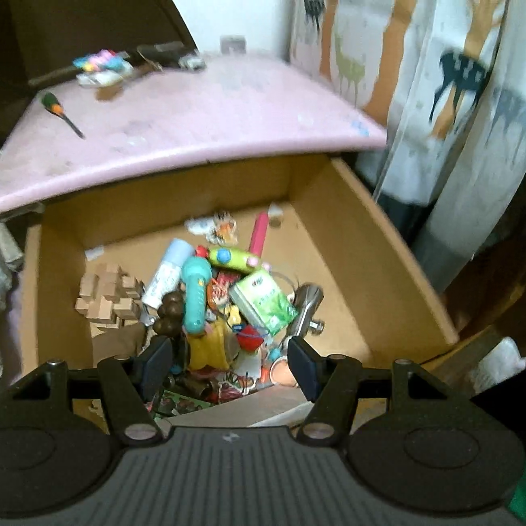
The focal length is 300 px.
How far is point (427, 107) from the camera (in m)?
0.267
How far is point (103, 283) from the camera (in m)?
0.335
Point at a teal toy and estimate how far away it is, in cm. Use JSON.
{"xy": [196, 295], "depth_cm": 31.2}
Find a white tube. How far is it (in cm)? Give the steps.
Location: (168, 275)
Edges: (151, 307), (185, 241)
Apparent size = sqrt((185 - 151)^2 + (307 - 241)^2) = 74 px
True size: about 9.2 cm
Distance from the camera = focal length * true size / apparent size = 300 * 9.2 / 74 = 37.3 cm
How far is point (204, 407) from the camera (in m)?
0.296
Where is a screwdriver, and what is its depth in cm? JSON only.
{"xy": [60, 111], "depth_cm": 32.7}
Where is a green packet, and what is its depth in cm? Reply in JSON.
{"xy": [265, 302], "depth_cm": 34.2}
